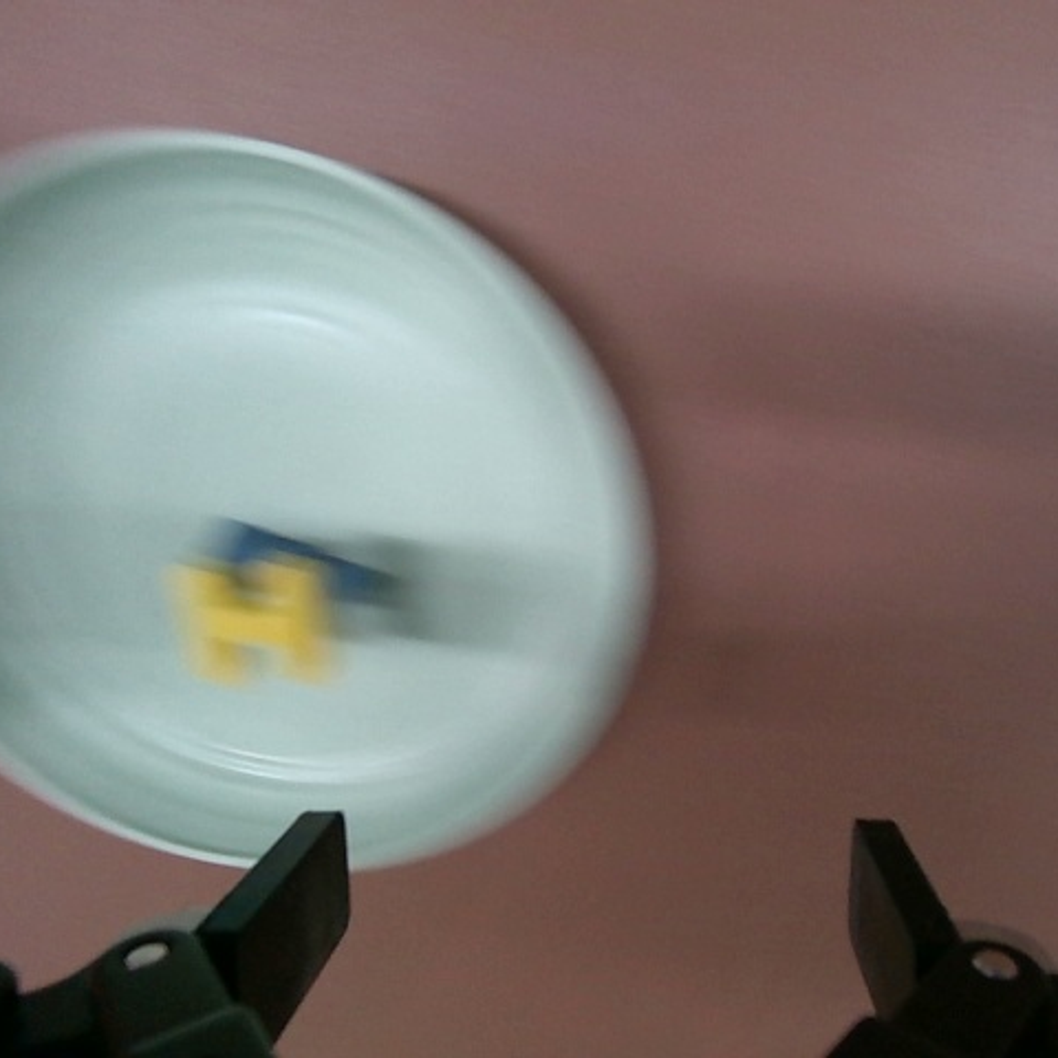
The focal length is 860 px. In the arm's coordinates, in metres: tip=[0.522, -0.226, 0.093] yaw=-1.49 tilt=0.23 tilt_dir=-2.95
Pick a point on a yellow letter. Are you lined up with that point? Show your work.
Yellow letter: at (261, 620)
Where the gripper would land: (609, 686)
Offset right in the image ≈ -0.083 m
Offset up in the image ≈ 0.029 m
Image right, in the arm's axes = (cos(yaw), sin(yaw)) = (cos(-1.49), sin(-1.49)) = (0.081, -0.997)
Image up, in the arm's axes = (-sin(yaw), cos(yaw)) = (0.997, 0.081)
Move = offset right * image right + offset up * image up = -0.083 * (0.081, -0.997) + 0.029 * (0.997, 0.081) = (0.022, 0.085) m
Target = tip + move = (0.522, -0.226) + (0.022, 0.085) = (0.544, -0.141) m
Length of the move = sqrt(0.022^2 + 0.085^2) = 0.088 m
Lined up (within 0.02 m)? 0.088 >= 0.02, so no
